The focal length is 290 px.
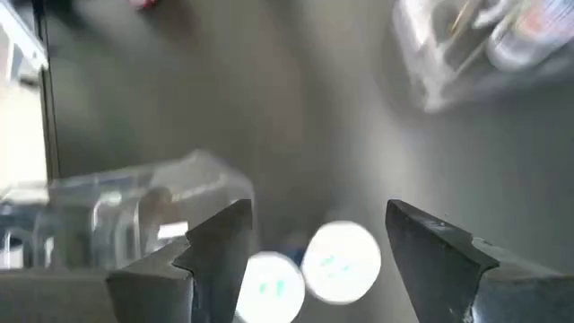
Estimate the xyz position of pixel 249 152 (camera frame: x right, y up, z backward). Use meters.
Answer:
(-0.051, 0.013, -0.369)

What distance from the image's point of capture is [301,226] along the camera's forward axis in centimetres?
34.7

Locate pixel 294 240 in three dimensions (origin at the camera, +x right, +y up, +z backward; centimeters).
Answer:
(0.5, -9.2, -34.7)

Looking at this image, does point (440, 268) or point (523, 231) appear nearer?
point (440, 268)

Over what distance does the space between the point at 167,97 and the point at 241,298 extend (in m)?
0.29

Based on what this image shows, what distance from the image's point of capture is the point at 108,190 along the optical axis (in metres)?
0.40

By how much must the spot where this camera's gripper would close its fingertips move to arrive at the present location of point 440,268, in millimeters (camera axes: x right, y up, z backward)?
(27, -8, 36)

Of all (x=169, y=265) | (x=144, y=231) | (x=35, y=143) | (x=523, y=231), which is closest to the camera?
(x=169, y=265)

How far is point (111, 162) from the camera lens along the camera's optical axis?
0.40m

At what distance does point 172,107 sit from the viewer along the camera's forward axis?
1.299 feet

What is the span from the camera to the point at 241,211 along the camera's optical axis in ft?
0.30

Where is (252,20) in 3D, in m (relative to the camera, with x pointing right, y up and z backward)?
(-0.050, 0.192, -0.391)

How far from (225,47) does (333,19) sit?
0.15 meters

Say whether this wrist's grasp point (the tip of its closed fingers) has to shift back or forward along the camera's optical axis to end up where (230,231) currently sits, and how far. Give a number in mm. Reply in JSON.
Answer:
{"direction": "back", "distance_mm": 29}

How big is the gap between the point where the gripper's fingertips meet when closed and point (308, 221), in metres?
0.24

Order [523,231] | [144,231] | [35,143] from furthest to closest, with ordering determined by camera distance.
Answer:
[35,143]
[144,231]
[523,231]

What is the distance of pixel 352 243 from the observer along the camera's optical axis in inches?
8.16

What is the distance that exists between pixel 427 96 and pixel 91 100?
456 millimetres

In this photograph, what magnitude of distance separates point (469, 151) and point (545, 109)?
9.2 centimetres

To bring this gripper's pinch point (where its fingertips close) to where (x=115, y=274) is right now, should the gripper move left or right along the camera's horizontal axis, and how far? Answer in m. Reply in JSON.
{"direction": "left", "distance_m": 0.033}

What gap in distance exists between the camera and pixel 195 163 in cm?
38.0

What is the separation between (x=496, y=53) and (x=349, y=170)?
0.20m

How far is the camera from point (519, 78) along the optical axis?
1.060ft

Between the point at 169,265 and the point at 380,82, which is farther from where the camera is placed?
the point at 380,82

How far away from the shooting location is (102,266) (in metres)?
0.38

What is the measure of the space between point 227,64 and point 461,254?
0.38 m

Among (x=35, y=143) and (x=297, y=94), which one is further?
(x=35, y=143)
